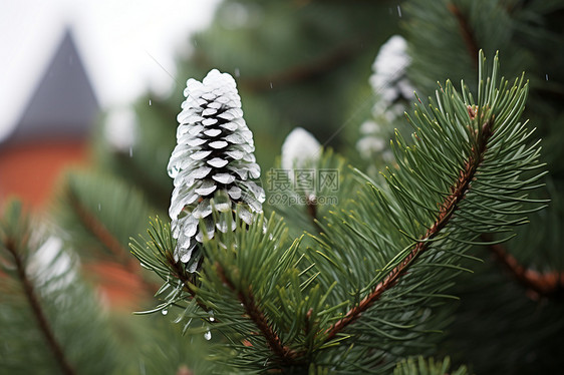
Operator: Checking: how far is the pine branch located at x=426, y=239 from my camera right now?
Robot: Close to 35.6 cm.
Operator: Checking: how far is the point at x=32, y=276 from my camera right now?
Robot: Close to 49.7 cm.
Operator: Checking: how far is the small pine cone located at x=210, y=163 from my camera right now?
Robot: Close to 35.5 cm.
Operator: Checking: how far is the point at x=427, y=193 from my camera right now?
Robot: Close to 35.8 cm.
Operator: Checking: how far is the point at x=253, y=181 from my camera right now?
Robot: Close to 36.9 cm.
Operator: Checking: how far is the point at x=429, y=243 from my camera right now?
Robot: Close to 36.1 cm.
